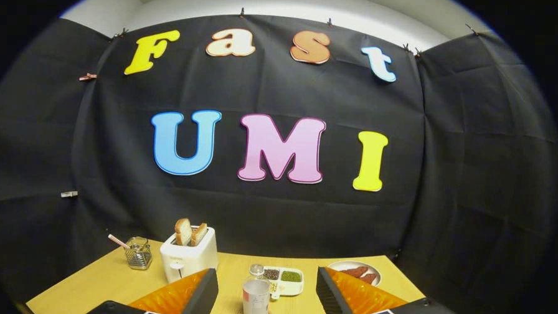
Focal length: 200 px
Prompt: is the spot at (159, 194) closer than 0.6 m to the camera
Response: No.

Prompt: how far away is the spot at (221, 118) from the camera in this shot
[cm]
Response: Around 79.7 cm.

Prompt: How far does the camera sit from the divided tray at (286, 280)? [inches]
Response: Around 19.9 in.

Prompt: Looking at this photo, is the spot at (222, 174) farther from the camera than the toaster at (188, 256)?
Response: Yes.

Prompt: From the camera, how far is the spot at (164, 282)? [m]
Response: Around 0.424 m.

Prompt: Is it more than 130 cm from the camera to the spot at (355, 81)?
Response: No.

